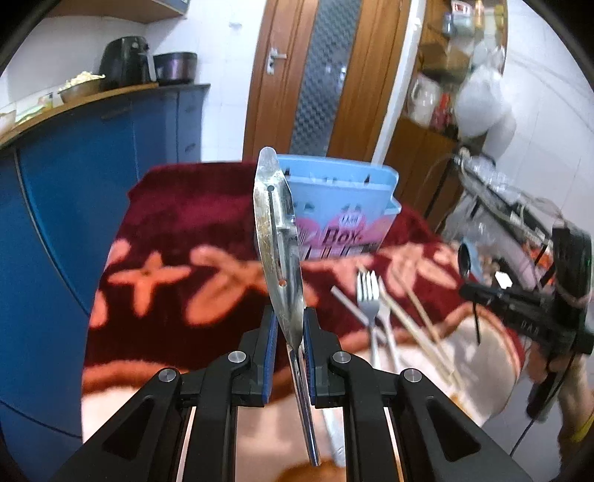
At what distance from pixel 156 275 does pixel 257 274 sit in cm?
11.6

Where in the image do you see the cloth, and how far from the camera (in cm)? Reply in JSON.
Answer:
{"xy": [178, 208], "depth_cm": 32.6}

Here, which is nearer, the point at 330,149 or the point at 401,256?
the point at 401,256

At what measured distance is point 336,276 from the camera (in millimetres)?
274

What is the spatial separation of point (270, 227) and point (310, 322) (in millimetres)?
53

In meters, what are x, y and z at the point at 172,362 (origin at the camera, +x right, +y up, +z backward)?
(-0.102, -0.093, -0.161)

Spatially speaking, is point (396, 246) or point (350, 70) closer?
point (396, 246)

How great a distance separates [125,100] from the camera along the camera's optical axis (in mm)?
443

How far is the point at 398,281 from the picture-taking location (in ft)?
0.934

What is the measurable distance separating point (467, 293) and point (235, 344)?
0.789 feet

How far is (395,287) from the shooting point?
0.905ft

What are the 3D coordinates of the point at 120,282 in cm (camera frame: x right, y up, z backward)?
(-19.4, -3.2, -20.4)

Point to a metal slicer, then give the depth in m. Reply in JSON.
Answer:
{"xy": [276, 237], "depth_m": 0.121}

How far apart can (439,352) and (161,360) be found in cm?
28.4

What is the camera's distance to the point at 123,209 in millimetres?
621

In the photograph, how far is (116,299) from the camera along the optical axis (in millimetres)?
188

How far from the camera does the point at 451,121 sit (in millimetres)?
771

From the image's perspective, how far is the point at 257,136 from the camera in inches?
51.93

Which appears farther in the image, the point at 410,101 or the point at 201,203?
the point at 410,101
